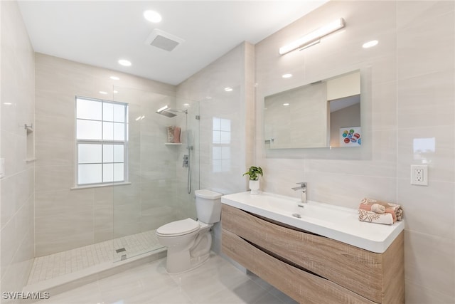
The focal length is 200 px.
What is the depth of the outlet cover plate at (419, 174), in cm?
121.7
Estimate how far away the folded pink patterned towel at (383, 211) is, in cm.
126.0
